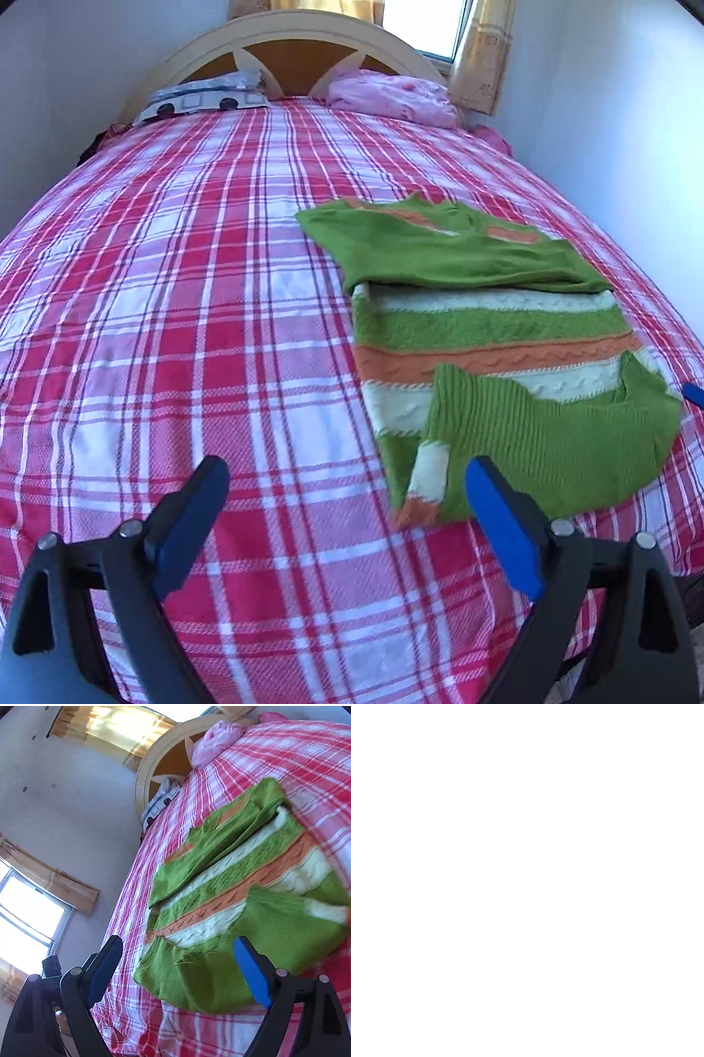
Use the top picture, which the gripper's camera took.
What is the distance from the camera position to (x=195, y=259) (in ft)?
1.034

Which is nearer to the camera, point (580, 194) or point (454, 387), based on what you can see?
point (454, 387)

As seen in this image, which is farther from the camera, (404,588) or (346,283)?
(346,283)

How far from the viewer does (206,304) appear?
0.273 metres

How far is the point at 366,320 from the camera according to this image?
267 mm

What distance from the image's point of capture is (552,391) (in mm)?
253

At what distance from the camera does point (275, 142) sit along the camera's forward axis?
0.650 m

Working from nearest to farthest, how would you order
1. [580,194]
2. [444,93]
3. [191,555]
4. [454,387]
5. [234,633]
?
[191,555], [234,633], [454,387], [444,93], [580,194]

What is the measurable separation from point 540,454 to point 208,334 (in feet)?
0.903

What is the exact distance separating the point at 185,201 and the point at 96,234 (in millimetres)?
141

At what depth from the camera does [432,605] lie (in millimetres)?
146

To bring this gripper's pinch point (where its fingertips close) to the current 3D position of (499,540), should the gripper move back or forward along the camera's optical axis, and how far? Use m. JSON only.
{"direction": "back", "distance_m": 0.051}

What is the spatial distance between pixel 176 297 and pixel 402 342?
0.209 metres

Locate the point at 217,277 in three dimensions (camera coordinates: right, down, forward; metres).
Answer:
(-0.131, -0.073, 0.299)

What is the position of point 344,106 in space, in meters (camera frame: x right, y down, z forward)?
(-0.024, -1.012, 1.091)

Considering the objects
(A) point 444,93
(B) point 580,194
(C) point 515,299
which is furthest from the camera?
(B) point 580,194

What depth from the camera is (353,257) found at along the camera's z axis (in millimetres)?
301

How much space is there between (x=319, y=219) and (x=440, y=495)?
1.026 ft

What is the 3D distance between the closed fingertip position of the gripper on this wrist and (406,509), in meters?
0.068

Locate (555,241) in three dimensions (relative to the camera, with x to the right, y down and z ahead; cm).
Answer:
(33.8, -18.6, 45.4)

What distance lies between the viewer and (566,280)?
378mm

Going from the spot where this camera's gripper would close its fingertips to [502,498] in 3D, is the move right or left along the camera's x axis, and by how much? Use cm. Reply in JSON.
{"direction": "right", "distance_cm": 4.7}

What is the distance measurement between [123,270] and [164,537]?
0.340 meters

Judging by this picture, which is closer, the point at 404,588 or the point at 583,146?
the point at 404,588

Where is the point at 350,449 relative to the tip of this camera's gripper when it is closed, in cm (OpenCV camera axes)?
(0.2, 2.0, 7.5)

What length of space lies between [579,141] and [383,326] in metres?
2.107

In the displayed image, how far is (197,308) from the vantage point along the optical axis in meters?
0.269
